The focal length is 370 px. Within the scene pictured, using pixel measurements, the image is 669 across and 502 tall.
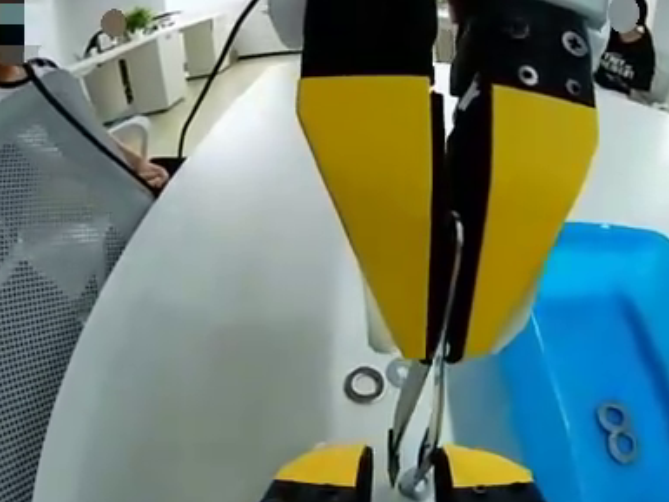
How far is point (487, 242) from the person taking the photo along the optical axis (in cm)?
5.7

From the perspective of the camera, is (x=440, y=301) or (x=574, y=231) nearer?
(x=440, y=301)

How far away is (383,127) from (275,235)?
20.0 centimetres

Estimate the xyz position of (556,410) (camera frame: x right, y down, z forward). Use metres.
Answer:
(0.072, 0.053, 0.097)

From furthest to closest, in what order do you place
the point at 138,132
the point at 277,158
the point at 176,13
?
the point at 176,13 → the point at 138,132 → the point at 277,158

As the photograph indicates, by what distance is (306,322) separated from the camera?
0.19 meters

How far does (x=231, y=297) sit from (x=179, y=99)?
349.8 centimetres

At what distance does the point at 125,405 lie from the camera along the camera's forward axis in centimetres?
15.7

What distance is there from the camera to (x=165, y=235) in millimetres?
259

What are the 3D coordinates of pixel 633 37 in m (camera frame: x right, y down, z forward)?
(1.471, -1.212, 1.213)

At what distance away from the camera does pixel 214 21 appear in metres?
3.14

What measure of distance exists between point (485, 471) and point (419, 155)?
78 mm

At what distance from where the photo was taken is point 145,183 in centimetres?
29.7

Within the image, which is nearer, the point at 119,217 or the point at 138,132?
the point at 119,217

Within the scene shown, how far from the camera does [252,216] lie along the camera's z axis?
0.27 metres

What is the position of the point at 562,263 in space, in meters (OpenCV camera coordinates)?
(0.122, 0.005, 0.172)

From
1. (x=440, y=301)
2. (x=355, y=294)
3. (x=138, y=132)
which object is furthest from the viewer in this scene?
(x=138, y=132)

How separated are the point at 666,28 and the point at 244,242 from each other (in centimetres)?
430.9

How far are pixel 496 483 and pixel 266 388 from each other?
118 millimetres

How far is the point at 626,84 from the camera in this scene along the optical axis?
4.536ft

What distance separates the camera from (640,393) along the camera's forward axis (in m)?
0.13

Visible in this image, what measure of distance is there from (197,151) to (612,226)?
37.5cm

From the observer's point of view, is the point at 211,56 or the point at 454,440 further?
the point at 211,56
